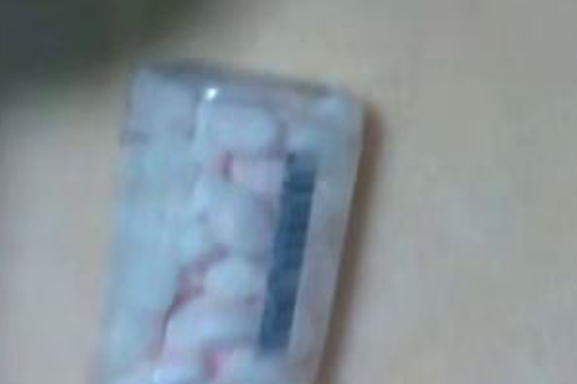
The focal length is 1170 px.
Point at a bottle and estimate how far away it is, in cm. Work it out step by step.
Position in the image: (238, 161)
Opposite edges: (106, 310), (320, 350)
Span in the image = √((320 − 106)² + (350 − 310)²) = 218 px
True span ≈ 3.6 cm
Depth = focal length × true span ÷ span in the image = 1170 × 3.6 ÷ 218 = 19.3 cm
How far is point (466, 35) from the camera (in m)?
0.203
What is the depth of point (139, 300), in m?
0.189
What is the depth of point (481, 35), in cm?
20.3
